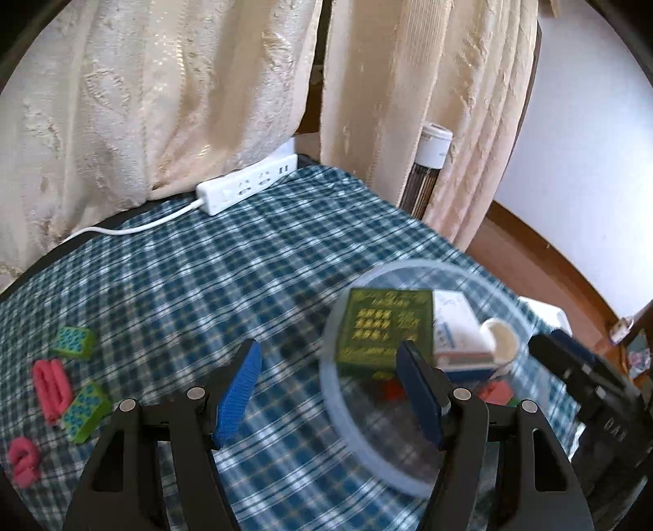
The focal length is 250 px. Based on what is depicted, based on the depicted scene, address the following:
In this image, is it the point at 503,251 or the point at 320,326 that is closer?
the point at 320,326

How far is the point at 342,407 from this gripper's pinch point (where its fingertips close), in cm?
5.1

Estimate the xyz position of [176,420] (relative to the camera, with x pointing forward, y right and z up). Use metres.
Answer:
(0.057, -0.046, -0.044)

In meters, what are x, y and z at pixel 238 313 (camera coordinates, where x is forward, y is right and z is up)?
(0.221, -0.082, -0.034)

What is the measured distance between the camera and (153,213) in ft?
1.040

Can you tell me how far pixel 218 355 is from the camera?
18.9cm

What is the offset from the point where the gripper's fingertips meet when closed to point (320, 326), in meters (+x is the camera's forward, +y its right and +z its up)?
(0.090, -0.006, -0.009)

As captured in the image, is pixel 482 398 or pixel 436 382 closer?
pixel 436 382

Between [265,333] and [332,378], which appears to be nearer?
[332,378]

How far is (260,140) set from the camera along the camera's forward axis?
0.960 ft

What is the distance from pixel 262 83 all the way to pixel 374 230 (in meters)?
0.246

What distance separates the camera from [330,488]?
0.128 m

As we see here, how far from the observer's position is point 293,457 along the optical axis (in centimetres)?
14.3

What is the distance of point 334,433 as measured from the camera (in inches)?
6.20

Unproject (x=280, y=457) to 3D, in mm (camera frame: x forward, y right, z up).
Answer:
(141, -33, -127)

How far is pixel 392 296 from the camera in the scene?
183 mm

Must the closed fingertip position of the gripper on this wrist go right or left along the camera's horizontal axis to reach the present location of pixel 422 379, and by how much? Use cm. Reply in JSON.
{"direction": "right", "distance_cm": 3.6}

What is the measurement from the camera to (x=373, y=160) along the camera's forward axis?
0.493 metres

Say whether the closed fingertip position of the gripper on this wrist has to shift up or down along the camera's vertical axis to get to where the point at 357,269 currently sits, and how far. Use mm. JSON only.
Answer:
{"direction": "up", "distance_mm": 42}

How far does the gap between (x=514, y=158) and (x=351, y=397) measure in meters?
2.551

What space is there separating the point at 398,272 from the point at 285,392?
0.155 m

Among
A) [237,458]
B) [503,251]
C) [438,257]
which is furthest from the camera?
[503,251]

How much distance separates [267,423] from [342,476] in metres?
0.067

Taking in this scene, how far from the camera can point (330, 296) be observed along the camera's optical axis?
245 millimetres

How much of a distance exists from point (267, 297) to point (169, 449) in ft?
0.547

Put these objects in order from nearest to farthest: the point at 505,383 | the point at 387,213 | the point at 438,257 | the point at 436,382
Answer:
the point at 436,382
the point at 505,383
the point at 438,257
the point at 387,213

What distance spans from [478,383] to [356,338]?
4.86 inches
